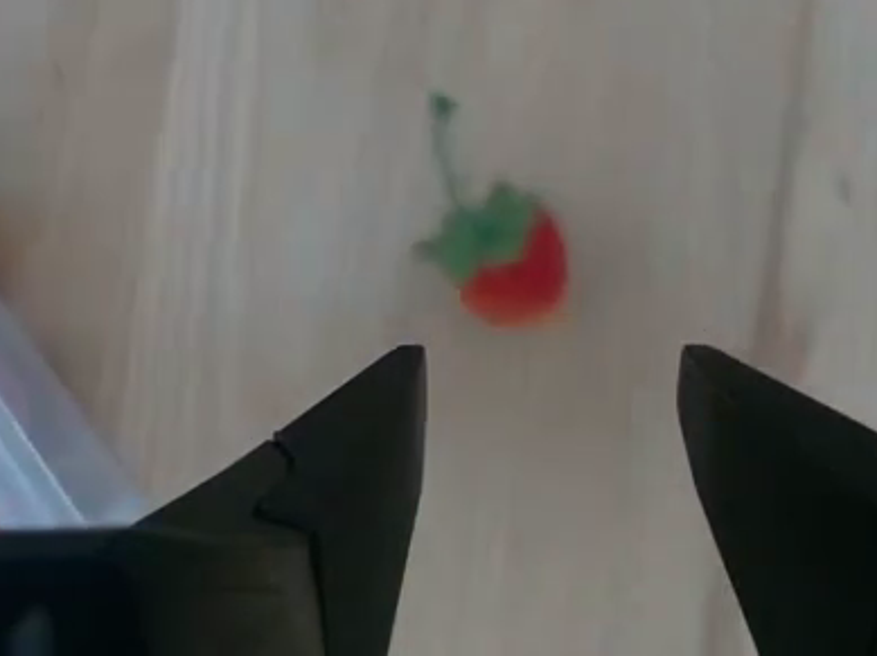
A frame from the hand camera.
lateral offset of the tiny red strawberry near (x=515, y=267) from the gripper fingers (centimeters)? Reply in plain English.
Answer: Estimate: 0.6 cm to the left.
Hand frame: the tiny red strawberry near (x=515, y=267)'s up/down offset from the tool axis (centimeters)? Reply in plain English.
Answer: I'd say 0.2 cm up.
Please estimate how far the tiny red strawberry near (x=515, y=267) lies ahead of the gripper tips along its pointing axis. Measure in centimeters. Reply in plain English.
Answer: 4.4 cm.
